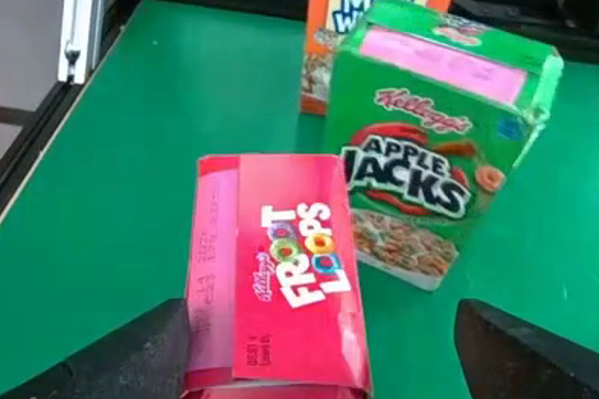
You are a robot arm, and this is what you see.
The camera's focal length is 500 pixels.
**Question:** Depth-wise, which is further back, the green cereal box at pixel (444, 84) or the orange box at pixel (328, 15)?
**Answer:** the orange box

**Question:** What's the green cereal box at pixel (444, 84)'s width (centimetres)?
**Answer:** 6.9 centimetres

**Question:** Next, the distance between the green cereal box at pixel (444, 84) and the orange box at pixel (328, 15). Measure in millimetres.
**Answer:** 128 millimetres

